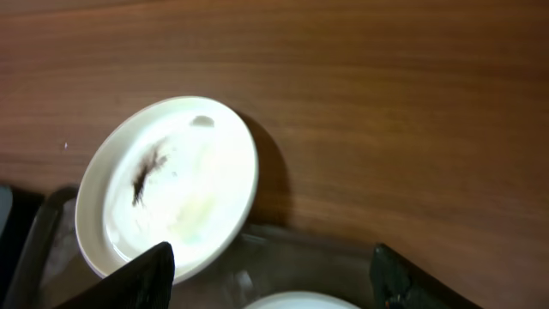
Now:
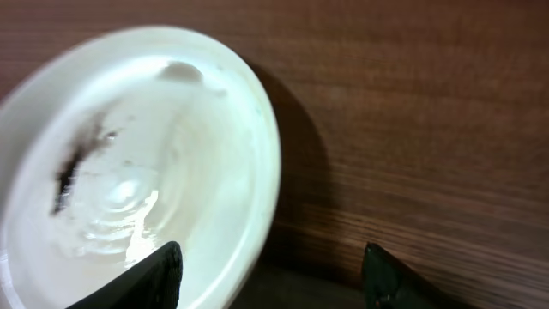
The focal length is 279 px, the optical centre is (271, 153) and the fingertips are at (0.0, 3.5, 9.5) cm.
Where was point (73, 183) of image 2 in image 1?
[143, 187]
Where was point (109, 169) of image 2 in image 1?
[164, 177]
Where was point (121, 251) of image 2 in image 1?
[174, 222]
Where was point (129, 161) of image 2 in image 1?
[175, 172]
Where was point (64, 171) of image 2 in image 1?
[137, 181]
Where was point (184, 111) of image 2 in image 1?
[206, 142]
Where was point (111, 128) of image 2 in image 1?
[163, 154]
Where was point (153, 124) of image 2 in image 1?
[188, 151]
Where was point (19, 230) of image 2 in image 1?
[113, 214]
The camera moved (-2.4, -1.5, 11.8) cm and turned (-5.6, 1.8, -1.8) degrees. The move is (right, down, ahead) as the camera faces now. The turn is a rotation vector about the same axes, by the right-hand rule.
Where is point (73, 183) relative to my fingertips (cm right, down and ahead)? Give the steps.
Match in image 1: (143, 187)
Lens distortion: small
Corrected for the turn = (143, 187) rotated by (5.6, -1.8, 1.8) degrees = (133, 156)
Disparity in x = 133 - 73 = 60 px
Pixels from centre = 133 - 271 = -138 px
Depth = (focal length * move right - pixels from centre * move ahead) / disparity = (279 * (-2.4) - (-138) * 11.8) / 60 = (-669.6 - (-1628.4)) / 60 = 958.8 / 60 = 16.0 cm
Right of the camera = (x - centre x) * depth / focal length = (73 - 271) * 16.0 / 279 = -11.4 cm
Down from the camera = (y - centre y) * depth / focal length = (183 - 153) * 16.0 / 279 = 1.7 cm
From the fingertips = (right, down, depth) - fingertips = (-11.4, 1.7, 16.0) - (0.0, 3.5, 9.5) = (-11.4, -1.8, 6.5) cm
Would closing now pinch that exact spot? no
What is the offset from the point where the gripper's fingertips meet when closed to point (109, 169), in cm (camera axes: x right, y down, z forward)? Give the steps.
Match in image 1: (164, 177)
Lens distortion: small
Corrected for the turn = (164, 177) rotated by (5.6, -1.8, 1.8) degrees = (154, 146)
Disparity in x = 154 - 109 = 45 px
Pixels from centre = 154 - 271 = -117 px
Depth = (focal length * move right - pixels from centre * move ahead) / disparity = (279 * (-2.4) - (-117) * 11.8) / 45 = (-669.6 - (-1380.6)) / 45 = 711 / 45 = 15.8 cm
Right of the camera = (x - centre x) * depth / focal length = (109 - 271) * 15.8 / 279 = -9.2 cm
Down from the camera = (y - centre y) * depth / focal length = (169 - 153) * 15.8 / 279 = 0.9 cm
From the fingertips = (right, down, depth) - fingertips = (-9.2, 0.9, 15.8) - (0.0, 3.5, 9.5) = (-9.2, -2.6, 6.3) cm
Would closing now pinch that exact spot? no
